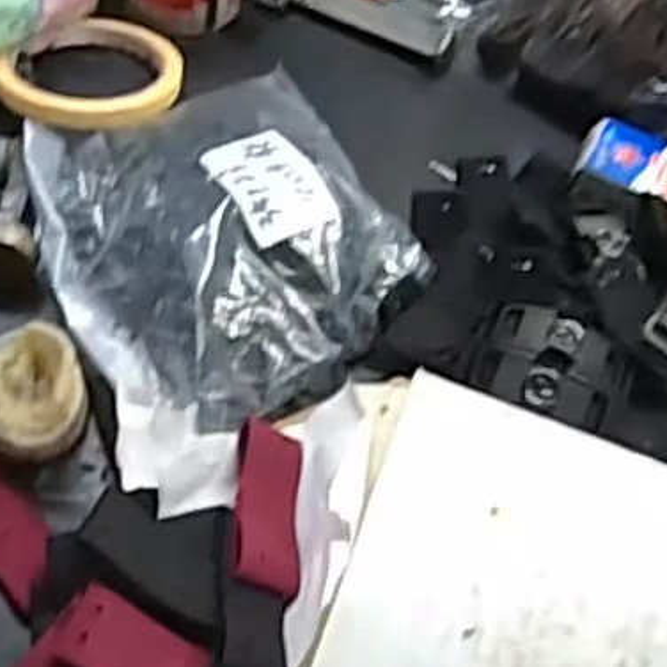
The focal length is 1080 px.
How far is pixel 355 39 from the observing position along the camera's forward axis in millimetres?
587

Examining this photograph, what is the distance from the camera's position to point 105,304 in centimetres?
44.9

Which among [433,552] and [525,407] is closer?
[433,552]

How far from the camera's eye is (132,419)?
38.2 cm

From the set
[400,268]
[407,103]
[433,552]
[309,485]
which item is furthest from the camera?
[407,103]

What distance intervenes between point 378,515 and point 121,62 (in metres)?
0.301

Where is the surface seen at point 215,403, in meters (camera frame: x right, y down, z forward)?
(-0.046, 0.026, 0.422)

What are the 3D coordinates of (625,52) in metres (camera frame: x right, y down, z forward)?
(0.144, -0.140, 0.533)

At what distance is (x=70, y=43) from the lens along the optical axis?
1.811ft

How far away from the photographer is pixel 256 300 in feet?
1.463

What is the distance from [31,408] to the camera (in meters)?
0.421

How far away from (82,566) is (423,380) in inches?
5.56

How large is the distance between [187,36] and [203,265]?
184 mm

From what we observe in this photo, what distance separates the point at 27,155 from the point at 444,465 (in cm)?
22.6

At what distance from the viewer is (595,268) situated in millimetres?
479

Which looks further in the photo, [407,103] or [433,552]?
[407,103]

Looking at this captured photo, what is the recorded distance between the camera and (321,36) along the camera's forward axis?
1.923 ft

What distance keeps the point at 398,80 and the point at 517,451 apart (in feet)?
0.831

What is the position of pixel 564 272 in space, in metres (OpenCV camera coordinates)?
(0.101, -0.028, 0.482)

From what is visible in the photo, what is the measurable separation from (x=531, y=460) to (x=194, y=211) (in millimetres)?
170

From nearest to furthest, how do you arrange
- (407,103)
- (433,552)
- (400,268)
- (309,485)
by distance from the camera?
(433,552) → (309,485) → (400,268) → (407,103)

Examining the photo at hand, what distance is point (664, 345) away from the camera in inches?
18.06
